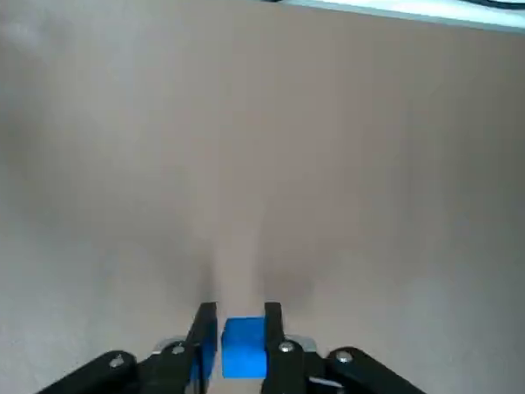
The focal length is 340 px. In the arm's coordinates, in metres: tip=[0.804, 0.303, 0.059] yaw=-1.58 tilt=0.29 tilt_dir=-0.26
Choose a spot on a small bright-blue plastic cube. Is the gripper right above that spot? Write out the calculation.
Small bright-blue plastic cube: at (243, 345)
Where the gripper would land: (243, 317)
Error right in the picture ≈ 0.000 m
Error up in the picture ≈ -0.009 m
Picture right, in the arm's axes = (cos(yaw), sin(yaw)) = (cos(-1.58), sin(-1.58)) = (-0.009, -1.000)
Picture up, in the arm's axes = (-sin(yaw), cos(yaw)) = (1.000, -0.009)
Move = error right × picture right + error up × picture up = 0.000 × (-0.009, -1.000) + (-0.009) × (1.000, -0.009) = (-0.009, 0.000) m
Target = tip + move = (0.804, 0.303) + (-0.009, 0.000) = (0.795, 0.303) m
Distance to move = √((-0.009)² + 0.000²) = 0.009 m
Lined up (within 0.02 m)? 0.009 < 0.02, so yes
